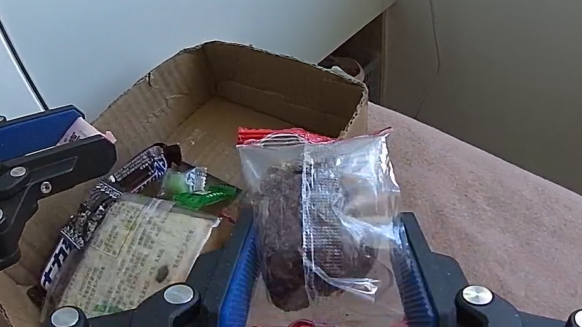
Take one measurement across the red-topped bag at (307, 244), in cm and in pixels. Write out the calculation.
Real size: about 3.7 cm
Edge pixels: (258, 246), (397, 242)
Apparent size = sqrt((397 - 258)^2 + (246 - 242)^2) = 139 px
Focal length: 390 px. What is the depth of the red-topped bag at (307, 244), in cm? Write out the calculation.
Depth = focal length * real size / apparent size = 390 * 3.7 / 139 = 10.4 cm
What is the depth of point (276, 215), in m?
0.104
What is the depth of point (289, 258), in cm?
9.7
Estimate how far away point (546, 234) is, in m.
0.229
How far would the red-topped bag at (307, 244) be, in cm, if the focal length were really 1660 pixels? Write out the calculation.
Depth = focal length * real size / apparent size = 1660 * 3.7 / 139 = 44.2 cm
